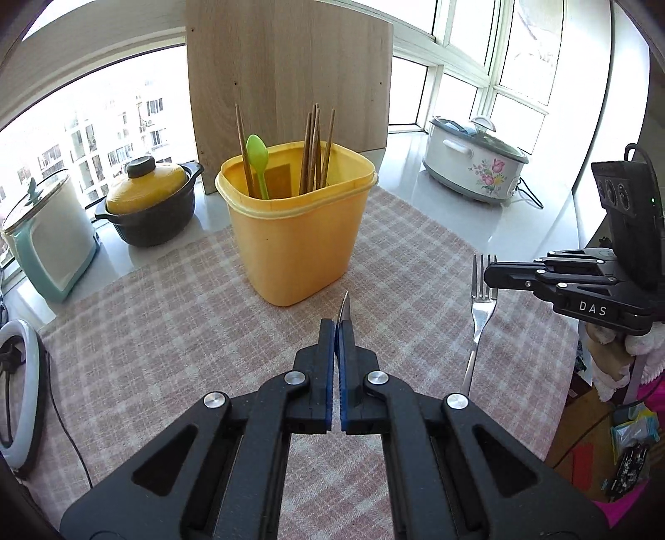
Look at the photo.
Operator: Now determine: the surface at <152, 220> or the surface at <391, 141>, which is farther from the camera?
Robot: the surface at <391, 141>
Operator: Depth reading at the surface at <384, 348>?
Robot: 25.7 centimetres
Operator: I'm wondering how far the surface at <297, 155> is from the surface at <399, 331>.
Robot: 23.3 centimetres
Operator: please estimate depth for the surface at <262, 338>
Robot: 25.1 centimetres
